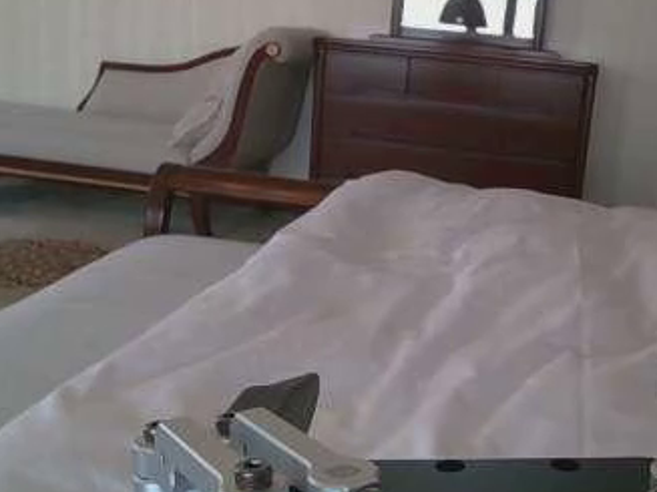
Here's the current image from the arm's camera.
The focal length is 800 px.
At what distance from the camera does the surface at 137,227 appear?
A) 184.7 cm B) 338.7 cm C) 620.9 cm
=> B
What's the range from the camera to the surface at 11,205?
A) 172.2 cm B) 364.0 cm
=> B
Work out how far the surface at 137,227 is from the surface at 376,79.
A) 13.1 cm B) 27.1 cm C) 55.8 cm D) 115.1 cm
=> D
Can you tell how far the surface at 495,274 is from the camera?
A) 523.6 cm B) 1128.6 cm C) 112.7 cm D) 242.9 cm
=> C
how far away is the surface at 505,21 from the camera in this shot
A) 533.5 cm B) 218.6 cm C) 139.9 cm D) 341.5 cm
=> D
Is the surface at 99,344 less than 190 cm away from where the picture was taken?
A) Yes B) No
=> A
